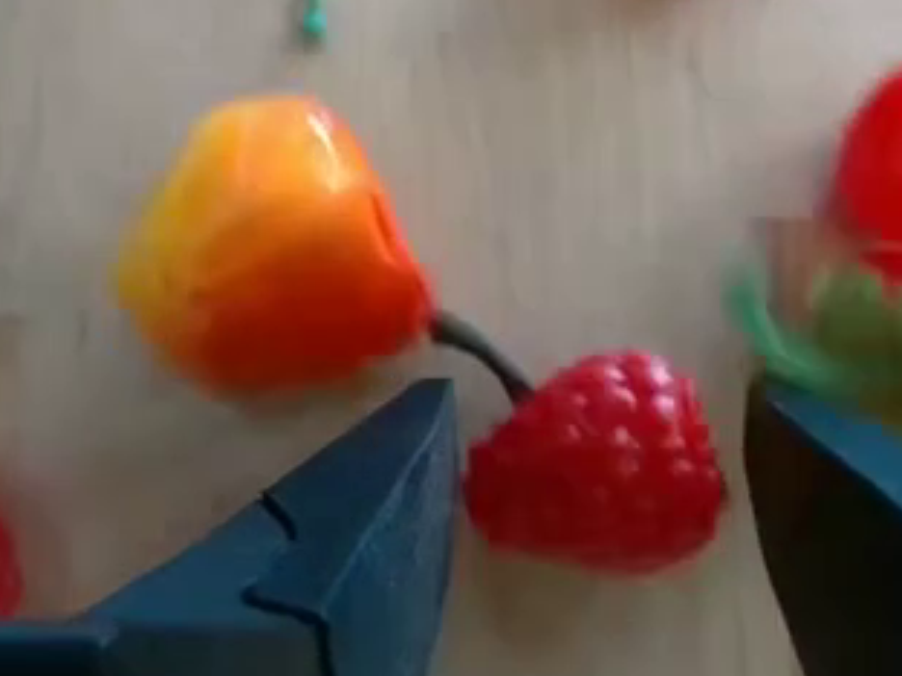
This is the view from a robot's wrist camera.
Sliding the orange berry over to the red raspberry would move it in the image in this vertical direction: down.
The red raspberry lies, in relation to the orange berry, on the right side of it in the image.
